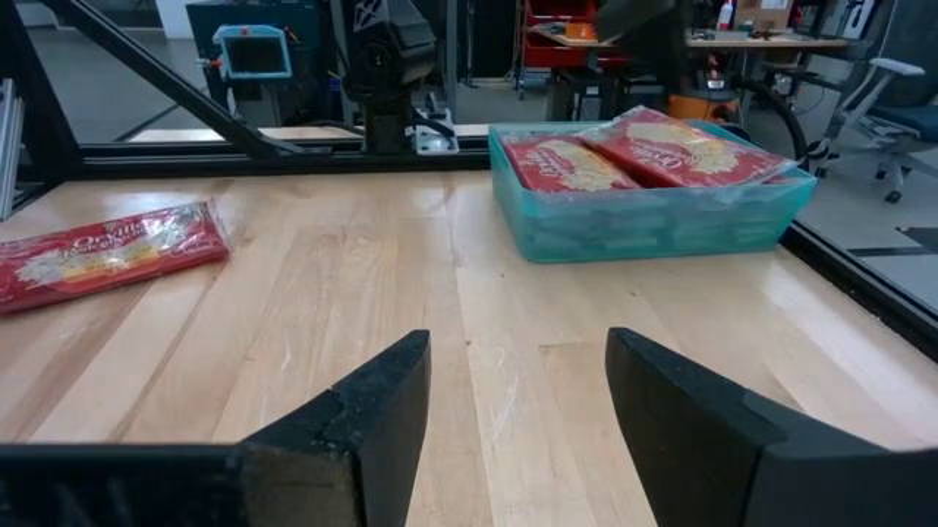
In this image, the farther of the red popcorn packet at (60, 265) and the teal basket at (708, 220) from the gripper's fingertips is the red popcorn packet.
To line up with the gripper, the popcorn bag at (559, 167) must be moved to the left in this image.
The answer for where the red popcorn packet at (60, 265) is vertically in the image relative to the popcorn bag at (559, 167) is down.
